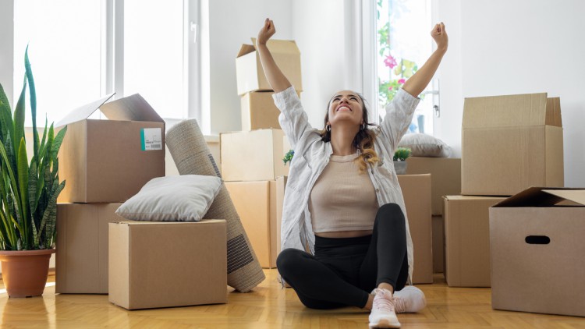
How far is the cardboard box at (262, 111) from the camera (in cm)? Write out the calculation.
Edges: (240, 111), (279, 111)
Real size ≈ 23.3 cm
Apparent size = 279 - 240 = 39 px
Focal length ≈ 620 px
Distance from the camera = focal length × real size / apparent size = 620 × 23.3 / 39 = 370.4 cm
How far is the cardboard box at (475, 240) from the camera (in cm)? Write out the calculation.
Edges: (474, 196), (474, 287)
Real size ≈ 39.9 cm
Apparent size = 287 - 196 = 91 px
Distance from the camera = focal length × real size / apparent size = 620 × 39.9 / 91 = 271.8 cm
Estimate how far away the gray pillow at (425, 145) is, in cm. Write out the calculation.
Edges: (398, 146), (451, 148)
Real size ≈ 27.8 cm
Apparent size = √((451 - 398)² + (148 - 146)²) = 53 px
Distance from the camera = focal length × real size / apparent size = 620 × 27.8 / 53 = 325.2 cm
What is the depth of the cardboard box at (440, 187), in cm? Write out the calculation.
Edges: (433, 157), (433, 215)
Real size ≈ 30.1 cm
Apparent size = 215 - 157 = 58 px
Distance from the camera = focal length × real size / apparent size = 620 × 30.1 / 58 = 321.8 cm
